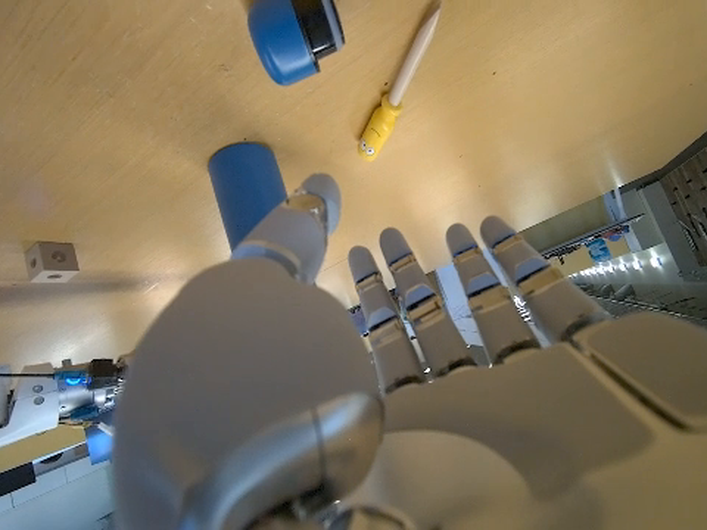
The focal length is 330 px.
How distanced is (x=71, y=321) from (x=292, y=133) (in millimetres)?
556

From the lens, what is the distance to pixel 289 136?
0.342 meters

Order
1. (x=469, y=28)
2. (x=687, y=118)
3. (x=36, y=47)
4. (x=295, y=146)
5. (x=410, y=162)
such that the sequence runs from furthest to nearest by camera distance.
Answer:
(x=687, y=118), (x=410, y=162), (x=295, y=146), (x=469, y=28), (x=36, y=47)

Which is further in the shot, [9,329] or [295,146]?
[9,329]

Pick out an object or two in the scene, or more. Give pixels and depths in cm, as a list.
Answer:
- yellow-handled screwdriver [401,81]: 30.2 cm
- small wooden block [52,258]: 37.3 cm

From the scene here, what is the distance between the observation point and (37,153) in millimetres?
268

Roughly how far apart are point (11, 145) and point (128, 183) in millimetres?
81

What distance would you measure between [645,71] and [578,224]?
512.4 cm

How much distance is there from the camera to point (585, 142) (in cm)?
66.3

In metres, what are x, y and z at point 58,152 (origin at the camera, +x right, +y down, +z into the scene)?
(-0.227, -0.079, 0.273)

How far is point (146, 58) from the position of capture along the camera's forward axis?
0.741 feet

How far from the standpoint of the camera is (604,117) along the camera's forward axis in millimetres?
575

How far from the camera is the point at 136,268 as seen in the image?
19.55 inches

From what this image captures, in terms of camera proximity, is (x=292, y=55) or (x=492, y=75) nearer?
(x=292, y=55)

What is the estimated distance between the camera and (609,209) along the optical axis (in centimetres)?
467.7

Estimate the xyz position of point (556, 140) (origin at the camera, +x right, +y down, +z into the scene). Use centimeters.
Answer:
(38.1, -21.4, 60.1)

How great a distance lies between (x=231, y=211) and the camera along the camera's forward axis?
0.315m
